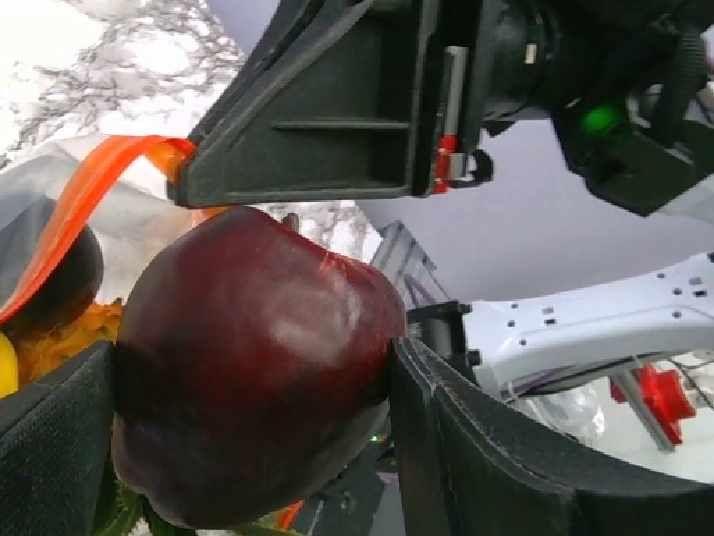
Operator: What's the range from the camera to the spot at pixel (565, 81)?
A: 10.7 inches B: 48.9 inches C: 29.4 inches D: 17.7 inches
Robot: A: 10.7 inches
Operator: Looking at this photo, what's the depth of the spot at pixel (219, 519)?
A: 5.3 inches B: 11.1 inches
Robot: A: 5.3 inches
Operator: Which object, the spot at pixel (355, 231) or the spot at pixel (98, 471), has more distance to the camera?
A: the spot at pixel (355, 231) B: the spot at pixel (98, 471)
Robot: A: the spot at pixel (355, 231)
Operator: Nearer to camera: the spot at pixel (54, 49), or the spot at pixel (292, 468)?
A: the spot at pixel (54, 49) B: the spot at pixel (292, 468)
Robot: B: the spot at pixel (292, 468)
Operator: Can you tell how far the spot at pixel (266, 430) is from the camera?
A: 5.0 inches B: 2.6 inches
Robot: A: 5.0 inches
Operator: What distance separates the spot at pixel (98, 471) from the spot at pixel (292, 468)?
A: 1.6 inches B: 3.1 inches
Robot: A: 1.6 inches
